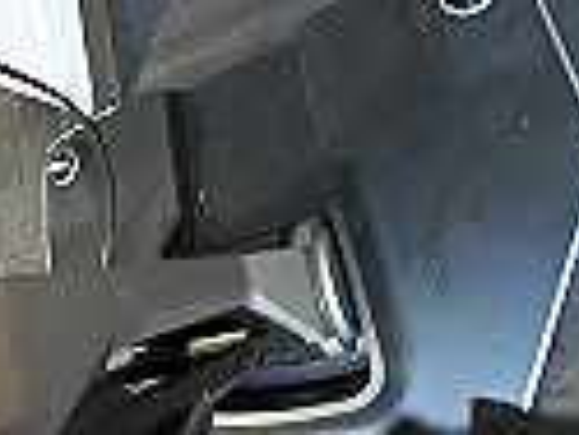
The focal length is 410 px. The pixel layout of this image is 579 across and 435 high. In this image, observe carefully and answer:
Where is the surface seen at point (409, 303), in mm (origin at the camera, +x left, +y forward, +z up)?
(-111, 378, -80)

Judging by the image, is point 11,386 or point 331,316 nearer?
point 11,386

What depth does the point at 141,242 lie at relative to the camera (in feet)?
1.636

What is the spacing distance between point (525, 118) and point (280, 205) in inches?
10.01

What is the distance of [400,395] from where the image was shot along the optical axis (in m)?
0.367

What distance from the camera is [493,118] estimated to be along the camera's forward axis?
37.9cm

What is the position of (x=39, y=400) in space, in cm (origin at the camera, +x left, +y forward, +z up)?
(7.1, 11.2, -5.2)

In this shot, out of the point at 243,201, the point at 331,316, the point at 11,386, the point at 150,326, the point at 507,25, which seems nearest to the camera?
the point at 11,386

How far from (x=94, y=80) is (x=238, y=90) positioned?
20.15 inches

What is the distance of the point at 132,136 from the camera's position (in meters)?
0.536

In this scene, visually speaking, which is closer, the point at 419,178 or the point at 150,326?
the point at 150,326

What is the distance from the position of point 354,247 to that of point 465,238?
0.101 meters

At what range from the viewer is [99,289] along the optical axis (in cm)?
14.3

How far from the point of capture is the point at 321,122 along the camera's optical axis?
0.443 metres

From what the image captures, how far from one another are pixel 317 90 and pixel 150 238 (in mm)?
267

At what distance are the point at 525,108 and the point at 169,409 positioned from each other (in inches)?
14.88

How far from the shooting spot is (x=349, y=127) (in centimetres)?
43.0

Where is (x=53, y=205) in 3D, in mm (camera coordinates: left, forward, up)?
(335, 561, 16)

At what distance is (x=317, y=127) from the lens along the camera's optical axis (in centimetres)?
47.4

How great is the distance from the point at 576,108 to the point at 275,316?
31.7 centimetres

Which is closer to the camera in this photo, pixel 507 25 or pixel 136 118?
pixel 507 25

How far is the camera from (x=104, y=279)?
14.6 cm

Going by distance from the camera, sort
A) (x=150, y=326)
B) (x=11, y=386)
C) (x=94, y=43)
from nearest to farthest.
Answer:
(x=11, y=386)
(x=150, y=326)
(x=94, y=43)
